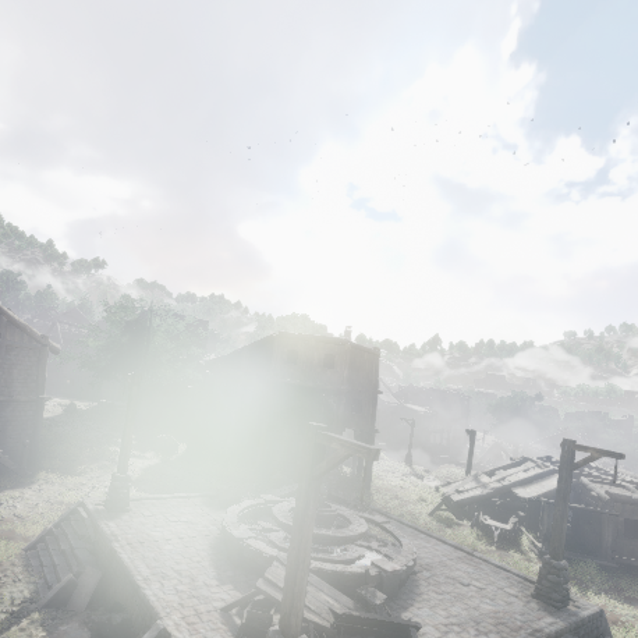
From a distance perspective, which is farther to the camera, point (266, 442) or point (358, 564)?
point (266, 442)

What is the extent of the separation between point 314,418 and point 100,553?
18.6m

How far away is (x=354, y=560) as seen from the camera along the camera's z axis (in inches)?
492

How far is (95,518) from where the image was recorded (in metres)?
13.2

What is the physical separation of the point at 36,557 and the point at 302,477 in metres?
11.6

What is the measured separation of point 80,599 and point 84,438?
19.4m

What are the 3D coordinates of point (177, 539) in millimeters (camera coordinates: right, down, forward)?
(-4404, 6928, 12939)

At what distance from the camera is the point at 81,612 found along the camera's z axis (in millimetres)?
10780

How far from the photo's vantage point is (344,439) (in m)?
6.96

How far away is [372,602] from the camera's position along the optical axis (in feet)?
33.5

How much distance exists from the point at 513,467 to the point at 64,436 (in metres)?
30.4

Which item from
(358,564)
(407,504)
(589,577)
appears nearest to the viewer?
(358,564)

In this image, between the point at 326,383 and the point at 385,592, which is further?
the point at 326,383

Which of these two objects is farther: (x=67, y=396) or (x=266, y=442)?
(x=67, y=396)

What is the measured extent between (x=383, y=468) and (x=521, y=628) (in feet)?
99.8

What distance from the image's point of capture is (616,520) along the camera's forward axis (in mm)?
22558

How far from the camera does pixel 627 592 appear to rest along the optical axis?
1912 centimetres

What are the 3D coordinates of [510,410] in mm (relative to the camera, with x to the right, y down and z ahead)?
(33564, 16954, 81733)

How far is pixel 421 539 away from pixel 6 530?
50.6 ft

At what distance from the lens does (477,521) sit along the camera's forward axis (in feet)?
83.3

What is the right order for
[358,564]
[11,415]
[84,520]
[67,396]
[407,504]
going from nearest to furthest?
[358,564] < [84,520] < [11,415] < [407,504] < [67,396]

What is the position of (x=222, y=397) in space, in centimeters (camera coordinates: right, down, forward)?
(-734, 612, 3242)

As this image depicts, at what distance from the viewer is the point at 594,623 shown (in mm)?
12786
